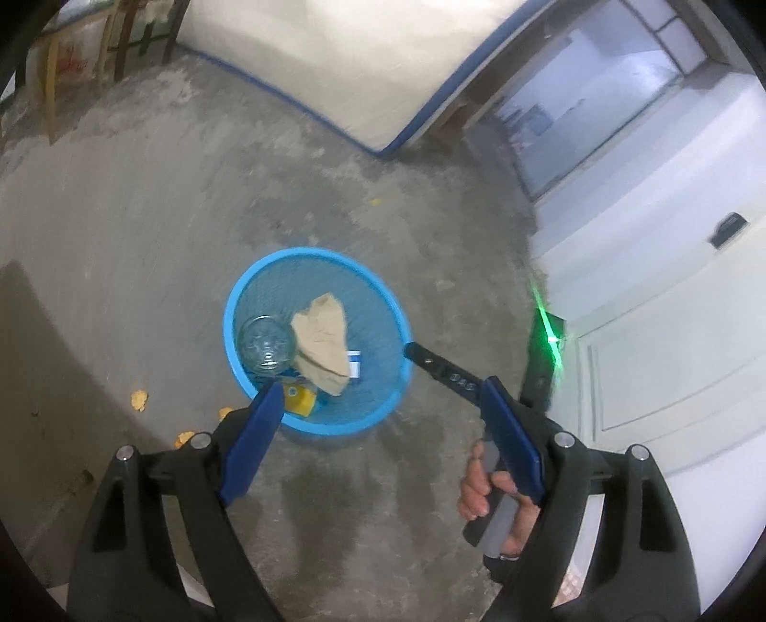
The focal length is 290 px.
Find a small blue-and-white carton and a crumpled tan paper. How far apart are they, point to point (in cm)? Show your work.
Small blue-and-white carton: pixel (354, 366), depth ≈ 43.4 cm
Crumpled tan paper: pixel (323, 335), depth ≈ 44.3 cm
Gap in the image plane ≈ 6.7 cm
Depth gap = 44.3 − 43.4 = 0.9 cm
Distance = √(gap in the image plane² + depth gap²) = √(6.7² + 0.9²) = 6.8 cm
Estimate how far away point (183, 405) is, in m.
0.382
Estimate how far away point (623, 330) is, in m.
0.771
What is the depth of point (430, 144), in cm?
143.5
